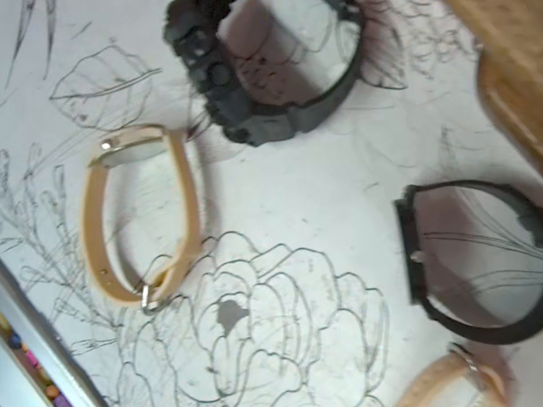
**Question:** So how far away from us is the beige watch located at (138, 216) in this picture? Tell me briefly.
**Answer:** Approximately 24.7 centimetres.

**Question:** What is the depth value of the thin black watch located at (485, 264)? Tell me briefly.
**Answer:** Close to 18.4 centimetres.

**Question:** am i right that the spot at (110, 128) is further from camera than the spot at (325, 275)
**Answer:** yes

